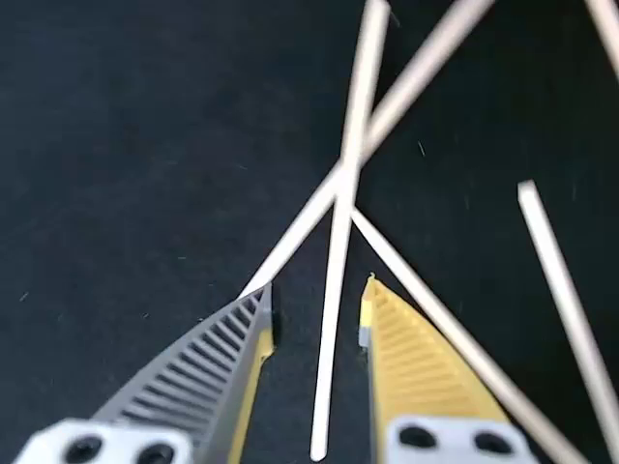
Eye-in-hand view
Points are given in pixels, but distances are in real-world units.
Prompt: Work out how far point (131, 277) is from point (374, 79). Roughly is fine.
Response: approx 126 mm

Prompt: Depth of point (131, 277) from the viewer? Roughly is fine.
Response: Close to 186 mm.

Prompt: Depth order question: does point (156, 316) come after point (374, 79) going away from the camera? Yes or no?
Response: Yes

Prompt: camera to point (159, 114) distance pls
Roughly is fine.
Response: I'd say 169 mm.

Prompt: I'd like the distance from the camera to point (505, 99). Roughly is fine.
Response: I'd estimate 153 mm.

Prompt: Can you tell how far point (80, 379) is from the camera? Roughly is fine.
Response: That's 201 mm.

